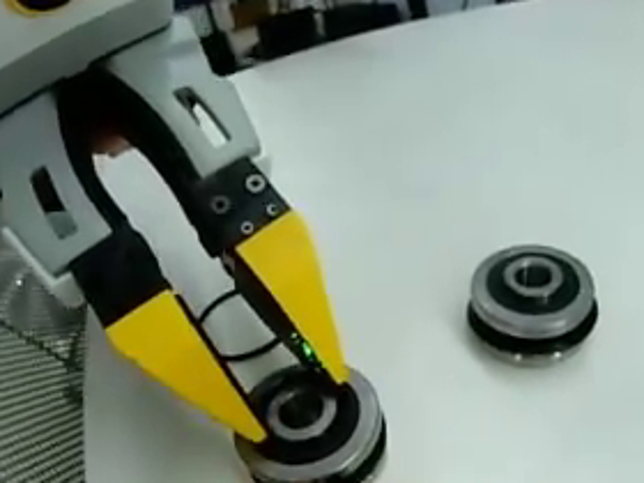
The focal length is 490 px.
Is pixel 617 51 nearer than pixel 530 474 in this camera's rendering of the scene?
No

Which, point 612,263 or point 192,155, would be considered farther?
point 612,263

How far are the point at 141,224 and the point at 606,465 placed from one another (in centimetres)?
27.8

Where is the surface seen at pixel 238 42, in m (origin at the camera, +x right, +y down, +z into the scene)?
(-0.621, -1.465, 3.329)

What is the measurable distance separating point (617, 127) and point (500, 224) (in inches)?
5.45

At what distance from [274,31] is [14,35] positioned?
314.4 centimetres

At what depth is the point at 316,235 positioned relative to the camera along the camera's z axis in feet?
0.770

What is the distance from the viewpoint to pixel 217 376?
0.386ft

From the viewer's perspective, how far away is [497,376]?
0.470 feet

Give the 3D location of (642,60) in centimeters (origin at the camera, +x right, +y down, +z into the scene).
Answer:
(30.3, -17.4, 36.5)

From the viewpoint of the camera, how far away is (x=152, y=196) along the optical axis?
32.6cm

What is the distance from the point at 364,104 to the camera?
1.245 feet

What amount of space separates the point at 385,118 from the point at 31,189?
0.269m

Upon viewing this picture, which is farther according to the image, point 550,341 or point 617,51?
point 617,51

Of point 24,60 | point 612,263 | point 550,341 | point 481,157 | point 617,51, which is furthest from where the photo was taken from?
point 617,51

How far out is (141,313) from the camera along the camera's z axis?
0.116 m

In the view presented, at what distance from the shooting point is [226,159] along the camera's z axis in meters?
0.136

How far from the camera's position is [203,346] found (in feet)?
0.388

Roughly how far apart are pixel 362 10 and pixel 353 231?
2374 mm

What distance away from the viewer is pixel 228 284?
21.9 centimetres

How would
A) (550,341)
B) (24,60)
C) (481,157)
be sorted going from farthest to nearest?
(481,157) > (550,341) > (24,60)

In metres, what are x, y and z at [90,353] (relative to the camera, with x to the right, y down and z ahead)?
(-0.106, 0.051, 0.201)

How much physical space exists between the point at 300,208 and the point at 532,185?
12.3cm
